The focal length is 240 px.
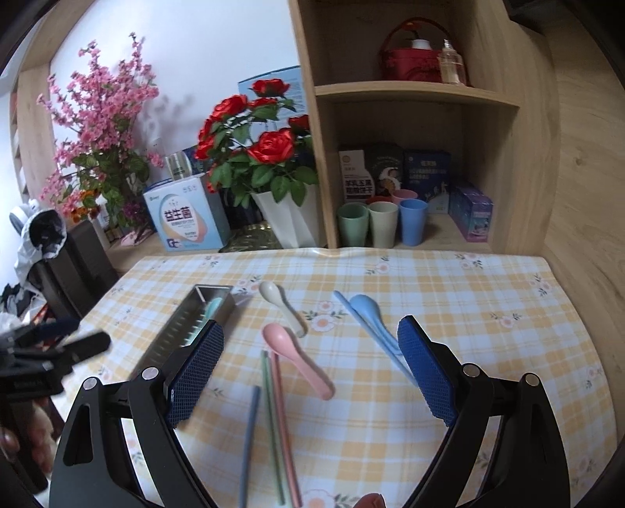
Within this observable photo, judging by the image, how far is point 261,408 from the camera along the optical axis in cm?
26.2

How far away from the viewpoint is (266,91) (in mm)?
402

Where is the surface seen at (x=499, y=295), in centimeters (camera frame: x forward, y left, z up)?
(34.1, -35.3, -6.6)

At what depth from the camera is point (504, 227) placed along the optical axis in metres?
0.42

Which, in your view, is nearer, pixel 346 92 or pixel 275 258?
pixel 346 92

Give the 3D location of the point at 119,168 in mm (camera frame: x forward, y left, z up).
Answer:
(805, 877, 421)

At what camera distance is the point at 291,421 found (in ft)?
0.80

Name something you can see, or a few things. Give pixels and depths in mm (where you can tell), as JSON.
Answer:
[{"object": "white spoon", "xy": [283, 307], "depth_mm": 396}, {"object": "blue spoon", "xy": [373, 317], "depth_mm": 355}, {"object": "pink spoon", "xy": [297, 360], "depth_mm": 320}, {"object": "metal utensil tray", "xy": [176, 332], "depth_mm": 376}, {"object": "wooden shelf", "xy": [414, 94]}]

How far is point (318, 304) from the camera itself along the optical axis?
415 mm

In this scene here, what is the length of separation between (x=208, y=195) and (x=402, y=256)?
544mm

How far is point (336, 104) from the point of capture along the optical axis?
63.7cm

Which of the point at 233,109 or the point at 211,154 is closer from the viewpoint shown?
the point at 233,109

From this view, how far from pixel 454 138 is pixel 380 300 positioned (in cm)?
60.4

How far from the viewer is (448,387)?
0.203ft

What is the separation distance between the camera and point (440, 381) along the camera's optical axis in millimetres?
67

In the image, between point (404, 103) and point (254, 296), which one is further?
point (404, 103)

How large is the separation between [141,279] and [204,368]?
0.68 m

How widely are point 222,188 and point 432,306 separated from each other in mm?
678
